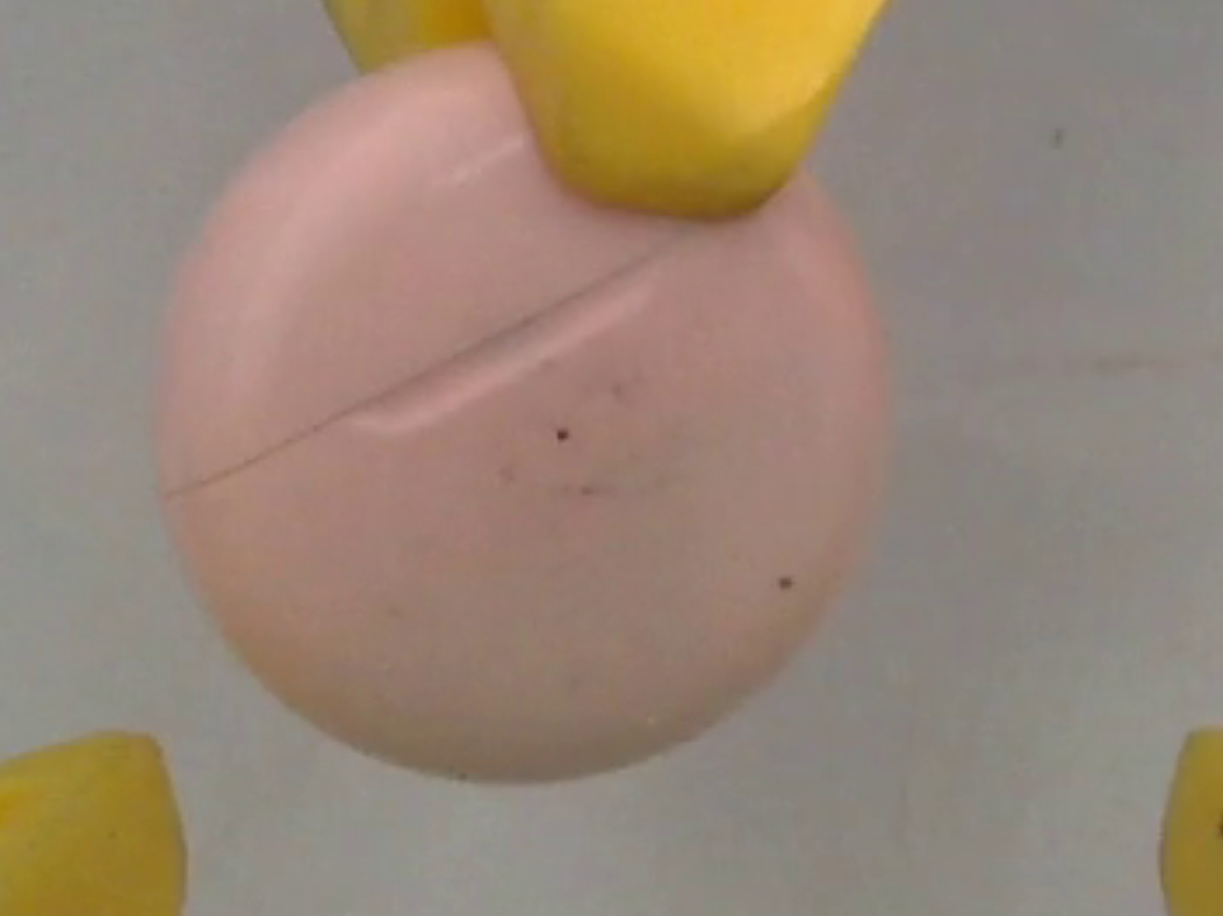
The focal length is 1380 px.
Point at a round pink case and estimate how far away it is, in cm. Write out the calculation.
Pixel: (520, 458)
Endpoints: (176, 295), (840, 569)
Apparent size = sqrt((840 - 176)^2 + (569 - 295)^2) = 718 px
Real size: about 4.6 cm
Distance = focal length * real size / apparent size = 1380 * 4.6 / 718 = 8.8 cm
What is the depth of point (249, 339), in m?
0.081
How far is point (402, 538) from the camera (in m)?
0.084
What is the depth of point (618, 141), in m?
0.081
